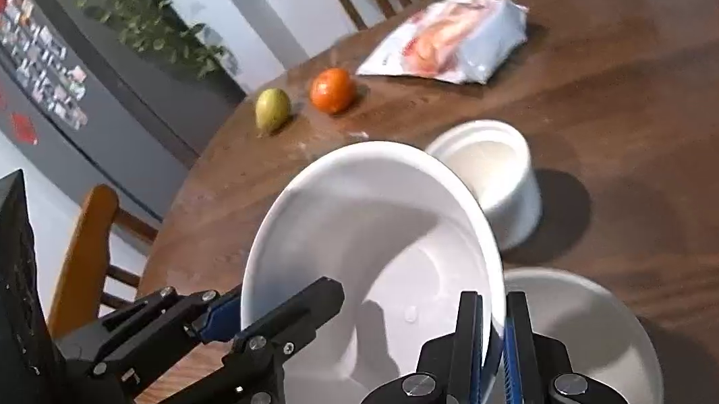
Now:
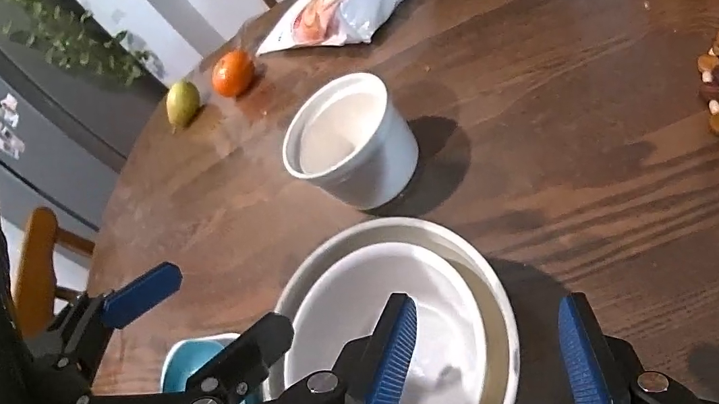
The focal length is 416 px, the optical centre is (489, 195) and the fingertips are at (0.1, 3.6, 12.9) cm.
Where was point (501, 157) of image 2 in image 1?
[620, 219]
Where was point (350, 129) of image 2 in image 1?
[485, 174]
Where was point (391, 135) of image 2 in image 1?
[527, 187]
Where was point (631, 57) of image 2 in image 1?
out of view
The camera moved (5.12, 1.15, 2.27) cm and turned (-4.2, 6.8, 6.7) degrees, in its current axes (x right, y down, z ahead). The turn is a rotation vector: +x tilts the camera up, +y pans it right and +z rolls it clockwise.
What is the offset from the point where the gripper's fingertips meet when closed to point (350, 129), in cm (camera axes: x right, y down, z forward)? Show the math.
Same point in image 1: (485, 174)
Lens distortion: too large to triangulate
Estimated depth ≈ 29.8 cm
Right of the camera ≈ -10.4 cm
Down from the camera ≈ -5.0 cm
From the fingertips = (right, down, depth) − fingertips = (-10.4, -5.0, 29.8) − (0.1, 3.6, 12.9) = (-10.5, -8.6, 16.9) cm
Between the fingers? no
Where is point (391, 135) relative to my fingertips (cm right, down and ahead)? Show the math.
Same point in image 1: (527, 187)
Lens distortion: small
With the camera's turn undone = (527, 187) rotated by (4.2, -6.8, -6.7) degrees = (475, 155)
Parallax in x = 475 − 391 = 84 px
Pixels from centre = 475 − 489 = -14 px
Depth = (focal length × move right − pixels from centre × move ahead) ÷ parallax = (416 × 5.12 − (-14) × 2.27) ÷ 84 = (2129.92 − (-31.78)) ÷ 84 = 2161.7 ÷ 84 = 25.7 cm
Right of the camera ≈ -6.2 cm
Down from the camera ≈ -3.8 cm
From the fingertips = (right, down, depth) − fingertips = (-6.2, -3.8, 25.7) − (0.1, 3.6, 12.9) = (-6.3, -7.4, 12.8) cm
Between the fingers? no
